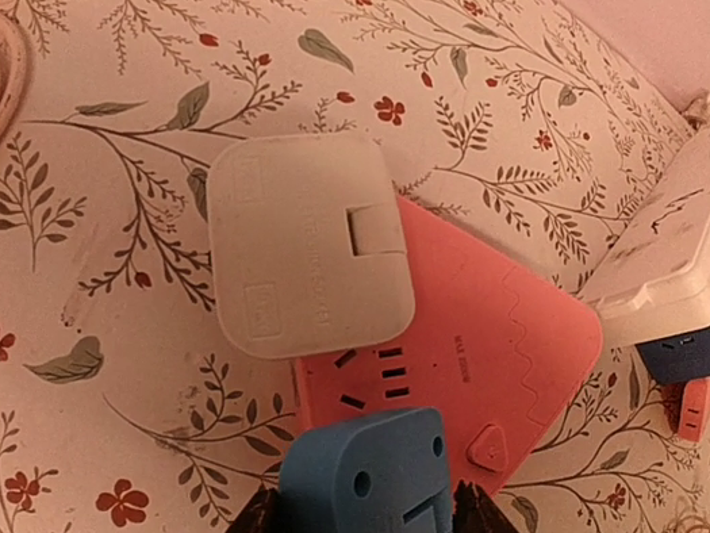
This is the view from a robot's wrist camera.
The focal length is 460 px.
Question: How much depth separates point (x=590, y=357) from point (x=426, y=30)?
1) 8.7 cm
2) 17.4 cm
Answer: 1)

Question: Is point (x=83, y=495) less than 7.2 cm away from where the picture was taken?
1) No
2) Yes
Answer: 1)

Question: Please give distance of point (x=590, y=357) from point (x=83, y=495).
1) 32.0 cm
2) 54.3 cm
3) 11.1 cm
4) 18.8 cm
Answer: 4)

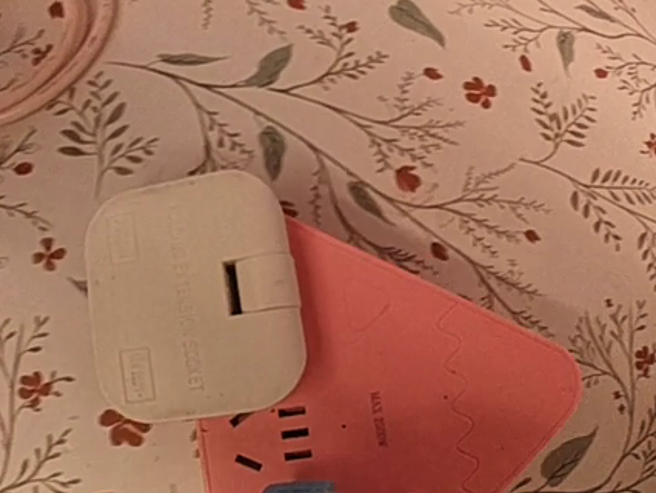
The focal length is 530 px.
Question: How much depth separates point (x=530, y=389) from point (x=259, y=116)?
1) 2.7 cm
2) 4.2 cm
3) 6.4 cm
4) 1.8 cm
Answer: 3)

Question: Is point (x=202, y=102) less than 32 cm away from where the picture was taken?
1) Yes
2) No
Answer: 1)

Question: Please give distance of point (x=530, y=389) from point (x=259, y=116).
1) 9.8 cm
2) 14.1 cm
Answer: 2)

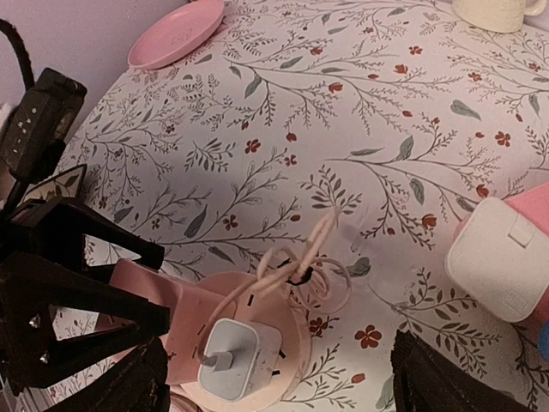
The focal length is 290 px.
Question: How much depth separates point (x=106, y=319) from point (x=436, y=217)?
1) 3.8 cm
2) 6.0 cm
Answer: 2)

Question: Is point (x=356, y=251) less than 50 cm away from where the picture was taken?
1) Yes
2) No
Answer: 1)

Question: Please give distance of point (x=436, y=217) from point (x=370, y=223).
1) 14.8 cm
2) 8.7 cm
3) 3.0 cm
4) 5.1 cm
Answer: 4)

